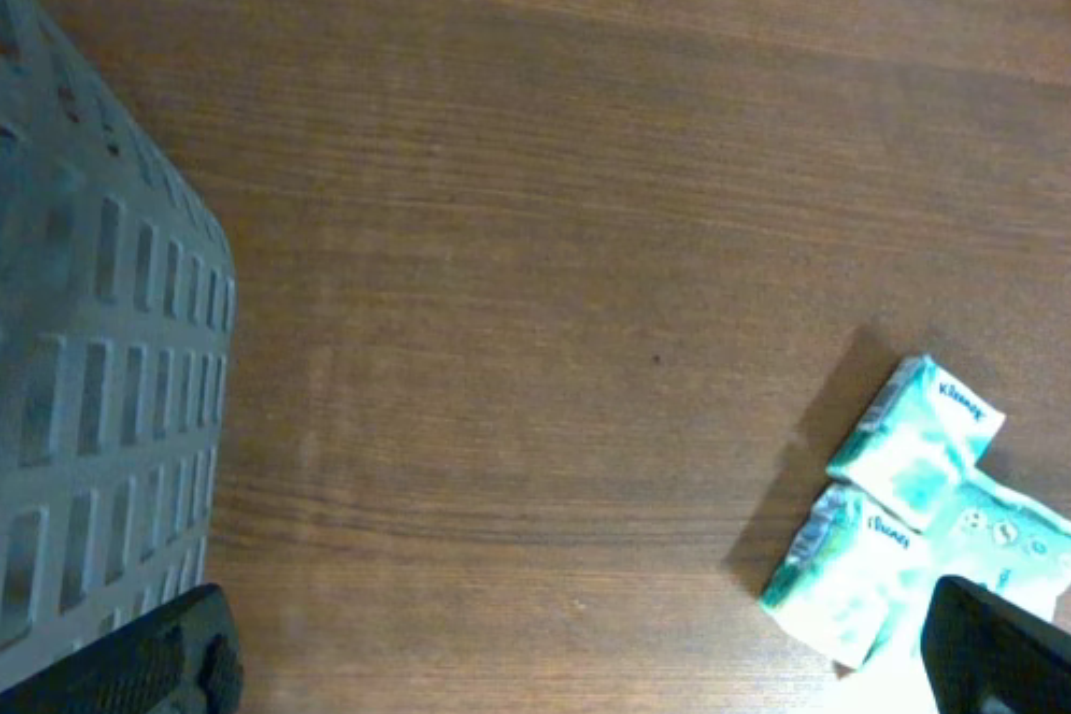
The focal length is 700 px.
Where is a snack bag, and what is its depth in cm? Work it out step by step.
Pixel: (923, 433)
Opposite edges: (875, 500), (960, 383)
Size in the image = √((960 - 875)² + (500 - 383)²) = 145 px
True size ≈ 7.2 cm
Depth = focal length · true size / size in the image = 700 · 7.2 / 145 = 34.8 cm
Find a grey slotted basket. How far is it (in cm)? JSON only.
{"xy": [63, 265], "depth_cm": 14.8}
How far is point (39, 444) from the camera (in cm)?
14.6
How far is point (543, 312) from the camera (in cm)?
35.0
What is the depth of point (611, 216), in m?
0.356
